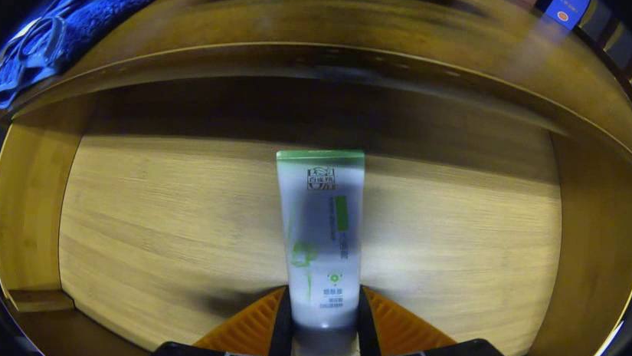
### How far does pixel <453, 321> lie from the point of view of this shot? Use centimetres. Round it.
14

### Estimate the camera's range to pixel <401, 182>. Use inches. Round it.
6

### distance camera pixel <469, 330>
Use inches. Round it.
5

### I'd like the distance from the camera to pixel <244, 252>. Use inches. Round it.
6

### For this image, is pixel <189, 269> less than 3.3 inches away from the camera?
no

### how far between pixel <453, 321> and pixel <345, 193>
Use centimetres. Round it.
14

